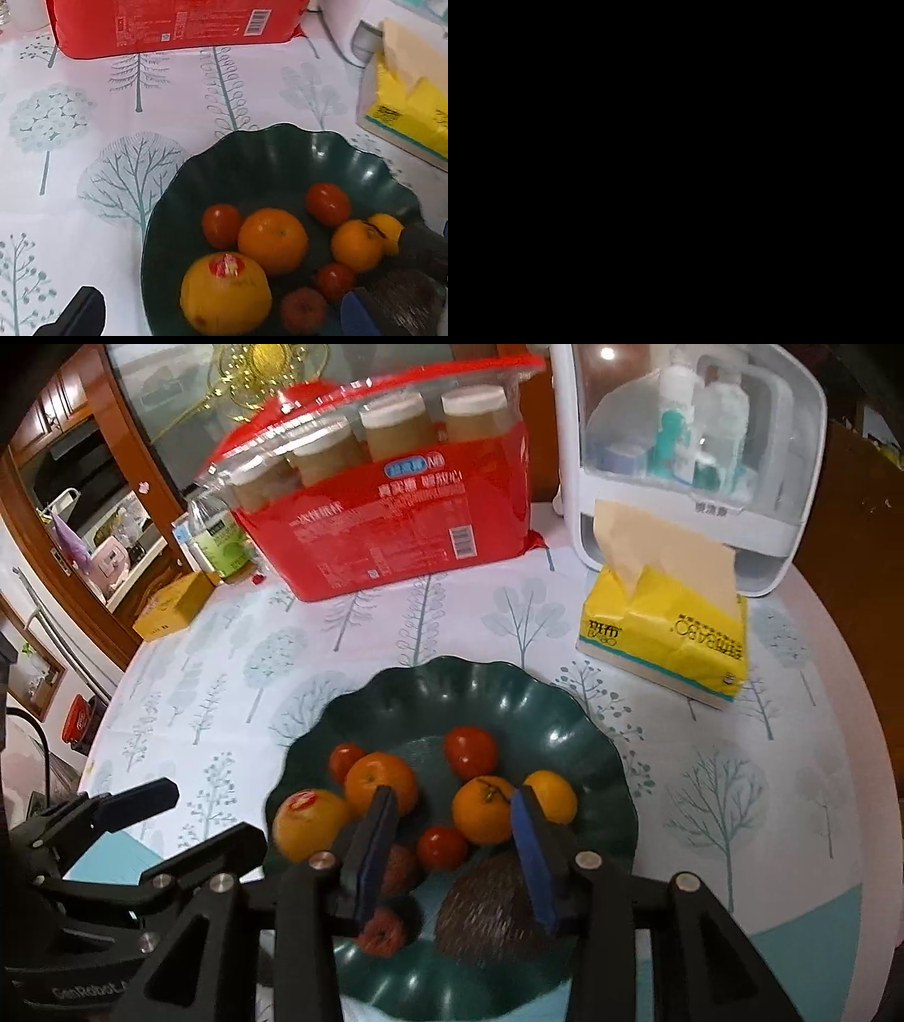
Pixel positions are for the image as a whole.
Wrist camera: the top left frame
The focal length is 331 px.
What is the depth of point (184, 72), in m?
0.321
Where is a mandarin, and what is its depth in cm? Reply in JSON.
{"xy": [355, 245], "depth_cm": 21.9}
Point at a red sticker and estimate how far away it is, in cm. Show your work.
Pixel: (226, 265)
Edge pixels: (208, 265), (245, 265)
Apparent size = 245 - 208 = 37 px
Physical size ≈ 2.1 cm
Distance = focal length * physical size / apparent size = 331 * 2.1 / 37 = 18.8 cm
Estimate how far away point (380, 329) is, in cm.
8.4
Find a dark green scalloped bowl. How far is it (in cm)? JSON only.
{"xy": [248, 161], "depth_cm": 26.0}
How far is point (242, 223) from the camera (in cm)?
22.5
